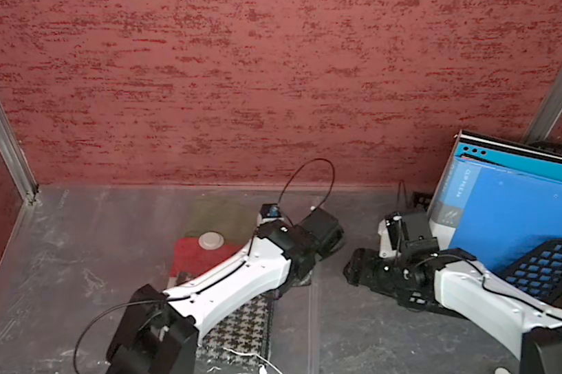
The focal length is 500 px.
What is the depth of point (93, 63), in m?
1.001
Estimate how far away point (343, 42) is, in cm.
95.9
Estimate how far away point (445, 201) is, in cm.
88.8
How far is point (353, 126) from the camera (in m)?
1.112
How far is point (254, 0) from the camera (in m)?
0.895
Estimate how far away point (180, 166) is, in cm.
121.7
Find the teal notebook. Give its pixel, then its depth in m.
(485, 150), 0.875 m
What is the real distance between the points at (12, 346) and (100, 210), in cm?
36.9
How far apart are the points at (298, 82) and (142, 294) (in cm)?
63.5
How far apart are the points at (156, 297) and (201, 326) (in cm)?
6.3
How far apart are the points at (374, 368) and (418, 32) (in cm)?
64.2
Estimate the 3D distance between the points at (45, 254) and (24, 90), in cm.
35.4
